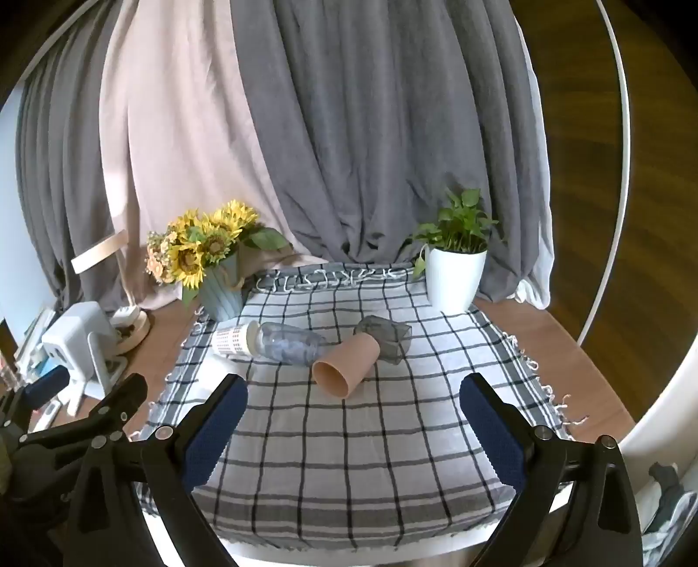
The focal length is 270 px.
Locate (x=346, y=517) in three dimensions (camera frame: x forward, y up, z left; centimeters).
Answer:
(24.4, -26.0, 0.8)

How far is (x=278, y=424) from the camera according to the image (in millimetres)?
369

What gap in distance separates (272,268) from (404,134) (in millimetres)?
492

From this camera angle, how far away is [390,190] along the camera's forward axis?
1.849 ft

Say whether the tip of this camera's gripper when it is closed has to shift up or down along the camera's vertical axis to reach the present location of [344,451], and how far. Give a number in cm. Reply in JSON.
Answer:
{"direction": "down", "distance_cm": 17.1}

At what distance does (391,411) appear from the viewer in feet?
1.255

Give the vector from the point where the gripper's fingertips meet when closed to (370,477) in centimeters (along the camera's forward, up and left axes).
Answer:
(16.1, -19.2, -2.1)

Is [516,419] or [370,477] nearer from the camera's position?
[516,419]

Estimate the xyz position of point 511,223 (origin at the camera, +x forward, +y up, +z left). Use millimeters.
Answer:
(500, 166, -346)

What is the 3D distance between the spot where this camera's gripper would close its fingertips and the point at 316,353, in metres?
0.340

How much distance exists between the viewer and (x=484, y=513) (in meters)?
0.222

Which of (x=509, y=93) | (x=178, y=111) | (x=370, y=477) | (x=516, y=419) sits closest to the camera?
(x=516, y=419)

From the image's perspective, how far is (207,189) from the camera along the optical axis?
1.869 feet

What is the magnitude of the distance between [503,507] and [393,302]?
494 mm

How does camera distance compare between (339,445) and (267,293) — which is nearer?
(339,445)

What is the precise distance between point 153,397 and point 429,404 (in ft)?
1.685

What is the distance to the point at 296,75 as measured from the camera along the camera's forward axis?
0.427m

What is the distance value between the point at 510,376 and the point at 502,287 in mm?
263

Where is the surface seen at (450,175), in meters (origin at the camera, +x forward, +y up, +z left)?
(0.539, 0.284, -0.222)

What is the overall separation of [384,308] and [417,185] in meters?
0.325

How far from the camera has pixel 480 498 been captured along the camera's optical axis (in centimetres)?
24.0

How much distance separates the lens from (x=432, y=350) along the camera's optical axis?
487 mm

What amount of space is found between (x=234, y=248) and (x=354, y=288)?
1.034ft

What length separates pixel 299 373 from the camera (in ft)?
1.510

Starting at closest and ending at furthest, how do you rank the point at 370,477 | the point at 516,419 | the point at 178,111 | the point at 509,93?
the point at 516,419 < the point at 370,477 < the point at 509,93 < the point at 178,111

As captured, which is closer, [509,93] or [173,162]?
[509,93]

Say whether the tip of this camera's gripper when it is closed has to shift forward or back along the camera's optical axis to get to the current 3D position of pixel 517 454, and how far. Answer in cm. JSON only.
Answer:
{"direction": "back", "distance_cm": 7.2}
